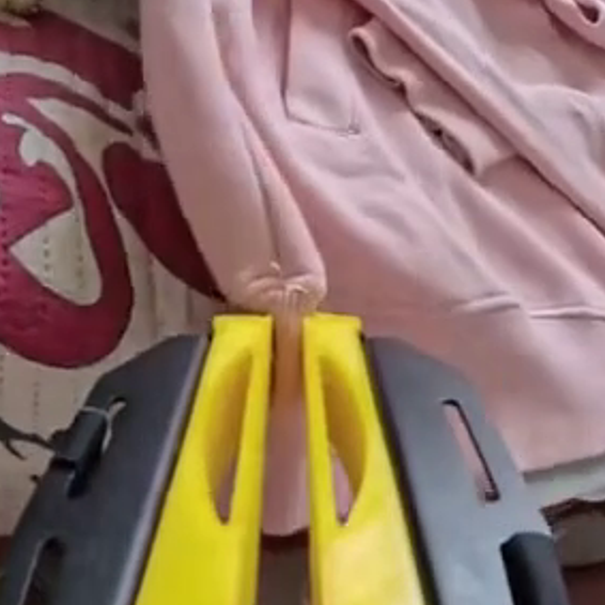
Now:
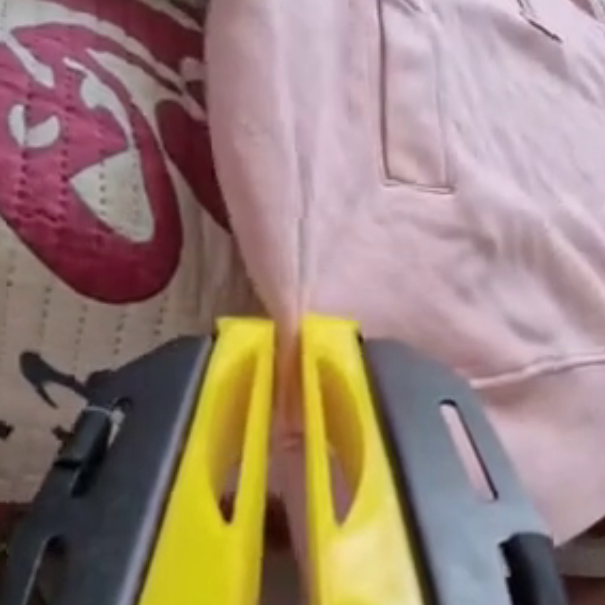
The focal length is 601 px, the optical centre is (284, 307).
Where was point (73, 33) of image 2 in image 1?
[13, 83]
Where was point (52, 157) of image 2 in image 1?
out of view
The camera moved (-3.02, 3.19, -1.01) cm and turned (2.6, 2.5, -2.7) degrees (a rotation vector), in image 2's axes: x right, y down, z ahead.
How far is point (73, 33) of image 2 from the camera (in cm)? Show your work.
Same point in image 1: (13, 83)
Lens distortion: too large to triangulate
Depth ≈ 25.5 cm
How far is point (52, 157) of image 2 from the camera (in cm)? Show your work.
Same point in image 1: out of view, so can't triangulate
Depth ≈ 22.3 cm
